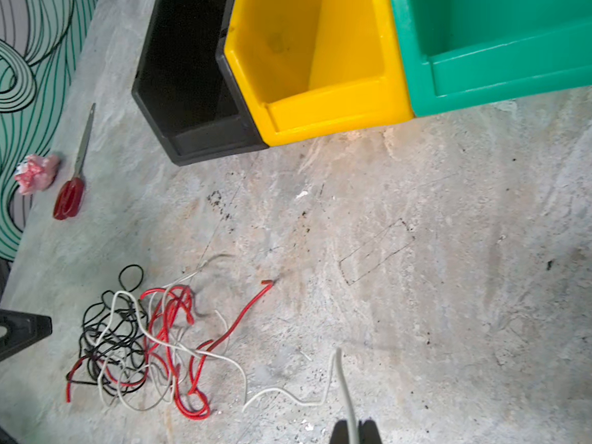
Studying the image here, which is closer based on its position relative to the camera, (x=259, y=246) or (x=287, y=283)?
(x=287, y=283)

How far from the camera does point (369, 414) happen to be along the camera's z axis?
20.0 centimetres

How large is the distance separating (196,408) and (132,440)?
0.09 metres

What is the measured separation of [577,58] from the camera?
14.6 centimetres

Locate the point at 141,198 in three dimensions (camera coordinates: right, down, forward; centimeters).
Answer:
(-17.4, -2.4, 44.2)

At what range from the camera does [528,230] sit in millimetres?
170

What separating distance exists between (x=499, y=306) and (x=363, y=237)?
0.10 metres

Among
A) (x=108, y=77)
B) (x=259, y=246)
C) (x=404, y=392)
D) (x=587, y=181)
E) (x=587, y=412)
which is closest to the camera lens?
(x=587, y=412)

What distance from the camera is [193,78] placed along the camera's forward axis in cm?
36.7

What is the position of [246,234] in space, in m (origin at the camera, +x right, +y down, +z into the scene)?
(-0.040, 0.011, 0.312)

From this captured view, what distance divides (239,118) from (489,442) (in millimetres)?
258

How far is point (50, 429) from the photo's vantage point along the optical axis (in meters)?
0.43

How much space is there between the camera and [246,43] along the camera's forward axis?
0.833 feet

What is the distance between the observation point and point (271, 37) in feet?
0.90

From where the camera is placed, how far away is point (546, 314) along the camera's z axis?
15.5 centimetres

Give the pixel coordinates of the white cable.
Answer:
(289,396)

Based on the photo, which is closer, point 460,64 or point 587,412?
point 587,412

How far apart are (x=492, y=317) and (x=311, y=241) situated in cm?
13.6
